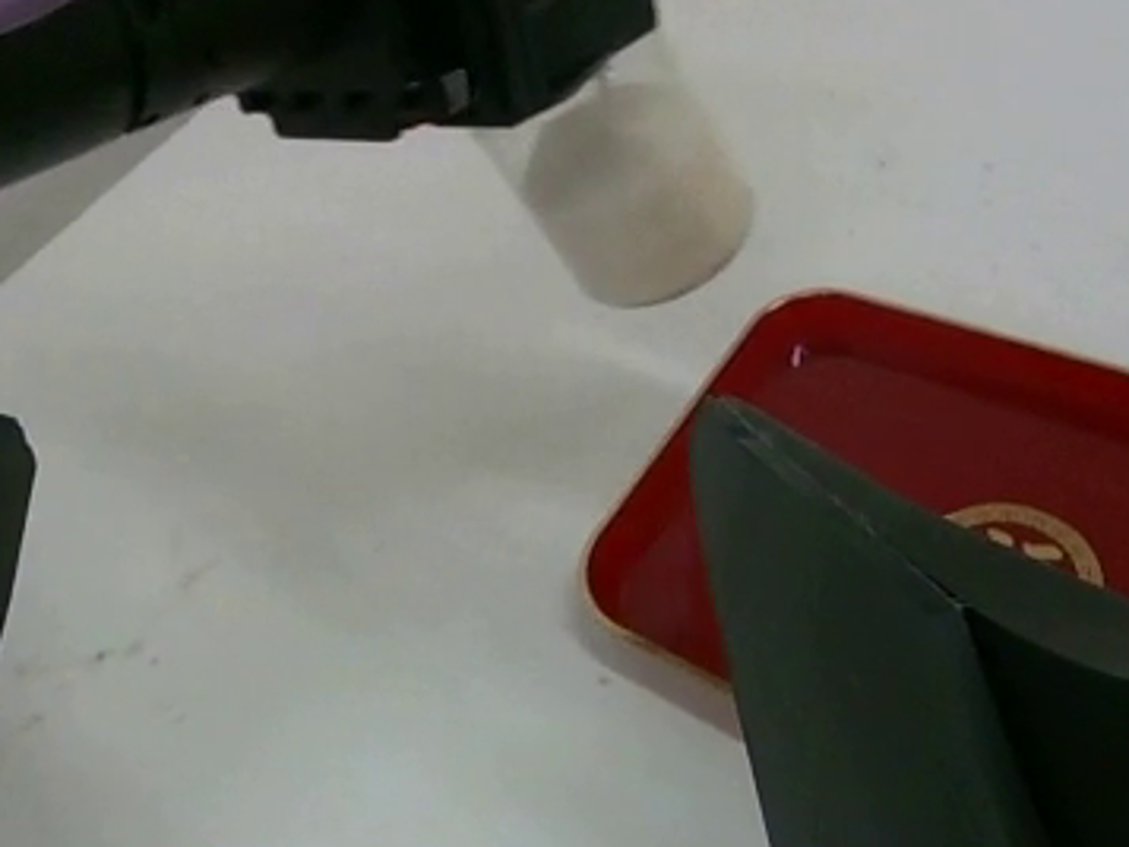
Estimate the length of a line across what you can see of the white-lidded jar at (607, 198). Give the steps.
Actual size ≈ 6.2 cm
Edge pixels: (545, 235), (717, 134)
Size in the image = √((717 − 545)² + (235 − 134)²) = 199 px
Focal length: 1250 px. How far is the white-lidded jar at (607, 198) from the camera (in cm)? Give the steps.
Depth = focal length × actual size / size in the image = 1250 × 6.2 / 199 = 38.9 cm
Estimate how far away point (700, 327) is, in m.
0.521
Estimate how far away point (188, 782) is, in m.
0.452
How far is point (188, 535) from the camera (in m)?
0.540
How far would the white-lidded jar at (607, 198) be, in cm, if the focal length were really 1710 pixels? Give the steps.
Depth = focal length × actual size / size in the image = 1710 × 6.2 / 199 = 53.3 cm
